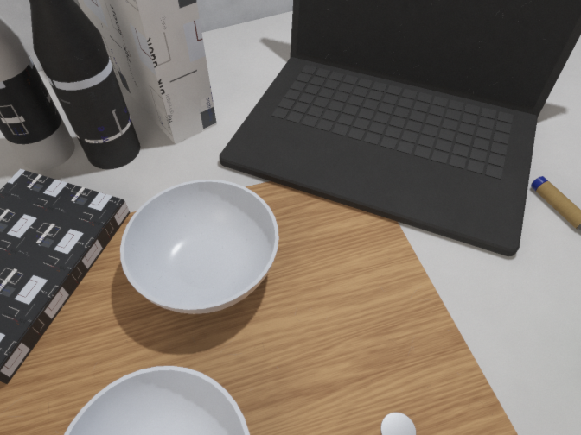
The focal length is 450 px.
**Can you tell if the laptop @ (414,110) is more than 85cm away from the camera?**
no

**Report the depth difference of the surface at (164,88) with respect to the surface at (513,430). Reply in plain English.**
It's 12.6cm farther away.

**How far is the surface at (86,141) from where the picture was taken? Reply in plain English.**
46.9cm or so.

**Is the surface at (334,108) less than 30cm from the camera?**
no

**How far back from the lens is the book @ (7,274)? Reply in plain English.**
39.2cm.

